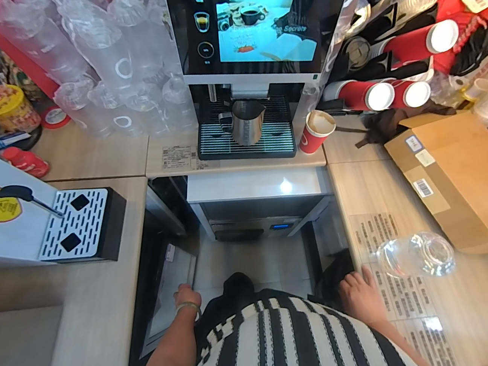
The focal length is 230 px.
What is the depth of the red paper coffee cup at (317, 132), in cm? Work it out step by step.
Edge pixels: (322, 111), (310, 154)
Real span ≈ 14.2 cm
Span in the image = sqrt((322 - 310)^2 + (154 - 111)^2) = 45 px
Distance = focal length * real span / span in the image = 230 * 14.2 / 45 = 72.6 cm
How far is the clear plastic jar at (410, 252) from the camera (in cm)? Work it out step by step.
Edge pixels: (375, 256), (454, 252)
Real span ≈ 19.5 cm
Span in the image = sqrt((454 - 375)^2 + (256 - 252)^2) = 79 px
Distance = focal length * real span / span in the image = 230 * 19.5 / 79 = 56.8 cm
